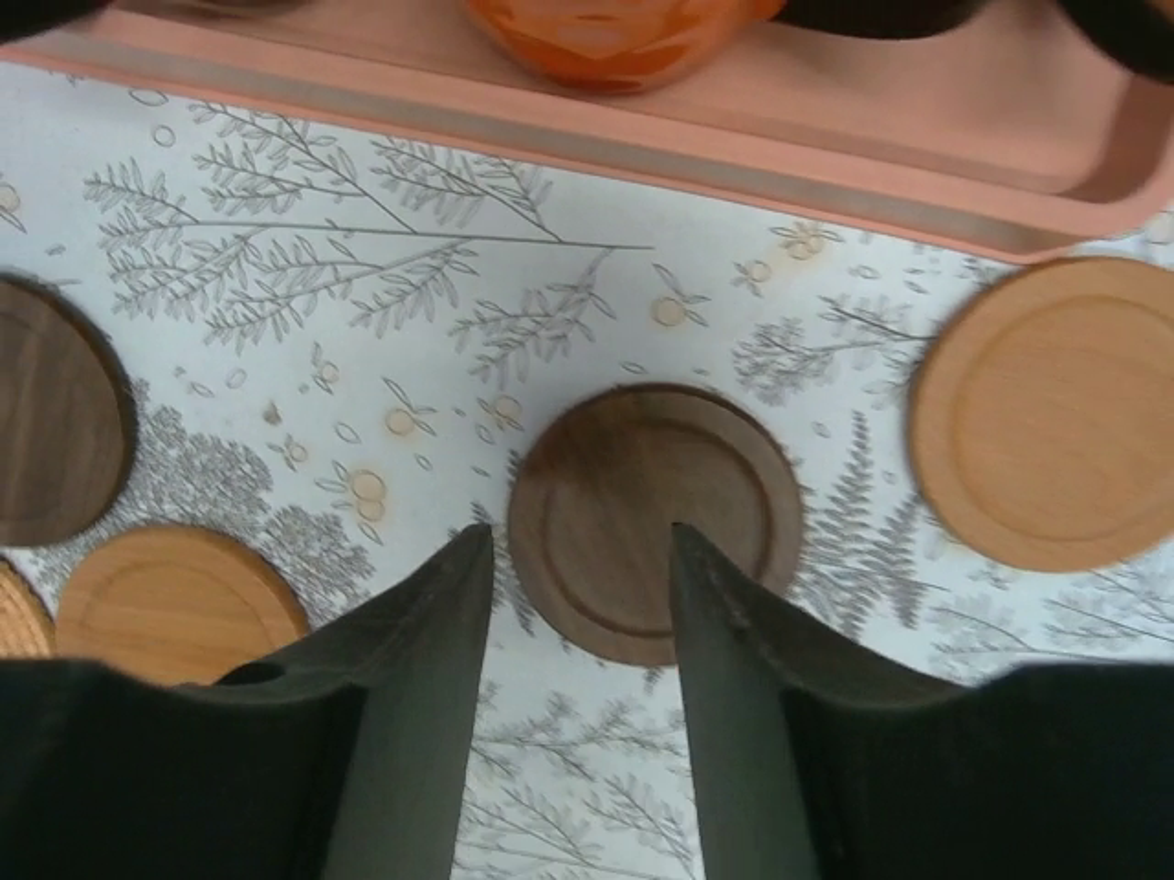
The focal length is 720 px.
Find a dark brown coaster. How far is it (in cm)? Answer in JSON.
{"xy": [642, 459], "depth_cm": 21.3}
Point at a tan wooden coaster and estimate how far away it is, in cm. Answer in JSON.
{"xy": [1041, 422], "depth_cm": 20.1}
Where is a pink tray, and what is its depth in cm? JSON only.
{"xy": [996, 138], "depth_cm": 17.7}
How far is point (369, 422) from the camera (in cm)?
22.3
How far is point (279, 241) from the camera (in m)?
0.213
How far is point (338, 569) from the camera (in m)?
0.236
